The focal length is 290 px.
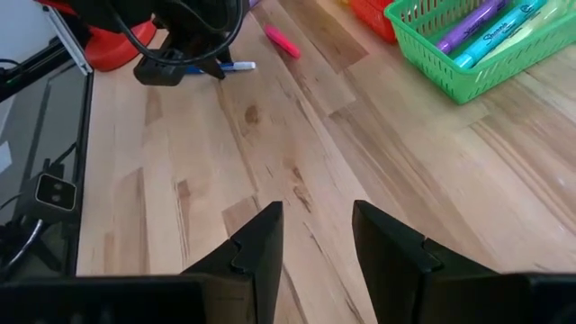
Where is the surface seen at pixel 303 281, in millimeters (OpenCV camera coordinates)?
(9, 96, 232)

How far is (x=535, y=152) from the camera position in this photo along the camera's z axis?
0.22 meters

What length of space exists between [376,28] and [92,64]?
20.58 inches

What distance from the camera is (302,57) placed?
1.207 ft

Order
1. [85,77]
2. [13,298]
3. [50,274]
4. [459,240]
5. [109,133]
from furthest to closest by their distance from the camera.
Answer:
1. [85,77]
2. [109,133]
3. [50,274]
4. [459,240]
5. [13,298]

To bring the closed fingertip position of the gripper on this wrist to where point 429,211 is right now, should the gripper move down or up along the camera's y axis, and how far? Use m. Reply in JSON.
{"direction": "down", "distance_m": 0.020}

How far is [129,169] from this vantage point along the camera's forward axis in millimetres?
376

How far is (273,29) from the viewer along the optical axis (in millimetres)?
410

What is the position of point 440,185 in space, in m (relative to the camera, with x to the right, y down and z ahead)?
(0.118, 0.020, 0.233)

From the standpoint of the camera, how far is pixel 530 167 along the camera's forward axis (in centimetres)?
21.6

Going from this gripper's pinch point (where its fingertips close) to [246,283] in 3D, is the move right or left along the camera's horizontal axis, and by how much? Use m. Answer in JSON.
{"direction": "left", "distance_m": 0.019}

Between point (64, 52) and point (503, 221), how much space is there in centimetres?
80.9

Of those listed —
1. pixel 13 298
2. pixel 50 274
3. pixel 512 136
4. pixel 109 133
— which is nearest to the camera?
pixel 13 298

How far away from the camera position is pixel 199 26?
0.31 metres

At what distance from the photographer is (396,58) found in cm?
31.4

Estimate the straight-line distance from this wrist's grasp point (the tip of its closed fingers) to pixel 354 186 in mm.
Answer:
155

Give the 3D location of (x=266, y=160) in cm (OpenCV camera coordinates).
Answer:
(-2.7, -0.1, 30.6)

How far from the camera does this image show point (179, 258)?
283mm

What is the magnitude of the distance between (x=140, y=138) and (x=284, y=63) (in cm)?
22.2

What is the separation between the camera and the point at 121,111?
45.3 cm

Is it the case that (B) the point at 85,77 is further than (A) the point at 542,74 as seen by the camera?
Yes

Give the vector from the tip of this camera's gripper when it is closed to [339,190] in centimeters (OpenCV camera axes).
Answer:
(3.1, 0.7, 15.2)

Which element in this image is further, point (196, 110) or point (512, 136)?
point (196, 110)

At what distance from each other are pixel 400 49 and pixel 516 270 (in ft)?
0.78

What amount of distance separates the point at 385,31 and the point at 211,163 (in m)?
0.24

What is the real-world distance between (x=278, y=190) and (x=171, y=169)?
0.15 metres

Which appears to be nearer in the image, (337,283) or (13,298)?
(13,298)
